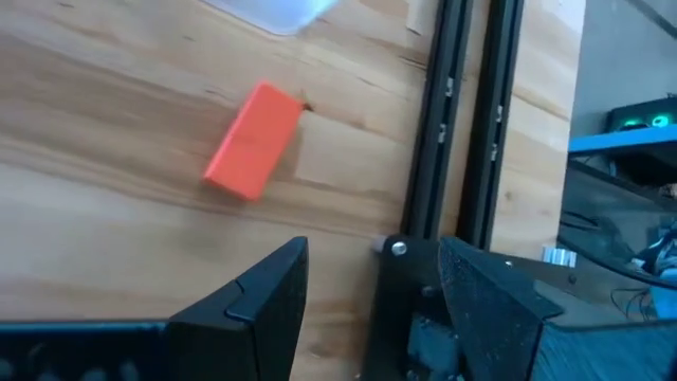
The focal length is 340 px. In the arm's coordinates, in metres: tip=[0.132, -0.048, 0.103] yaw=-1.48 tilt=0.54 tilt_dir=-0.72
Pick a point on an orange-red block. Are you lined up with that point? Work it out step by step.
Orange-red block: pixel (257, 139)
Where the gripper would land: (286, 222)
Error right in the picture: about -0.023 m
Error up in the picture: about 0.048 m
Picture right, in the arm's axes = (cos(yaw), sin(yaw)) = (cos(-1.48), sin(-1.48)) = (0.091, -0.996)
Picture up, in the arm's axes = (-sin(yaw), cos(yaw)) = (0.996, 0.091)
Move = error right * picture right + error up * picture up = -0.023 * (0.091, -0.996) + 0.048 * (0.996, 0.091) = (0.046, 0.027) m
Goal = tip + move = (0.132, -0.048) + (0.046, 0.027) = (0.178, -0.021) m
Length of the move = sqrt(0.046^2 + 0.027^2) = 0.053 m
Lined up (within 0.02 m)? 0.053 >= 0.02, so no
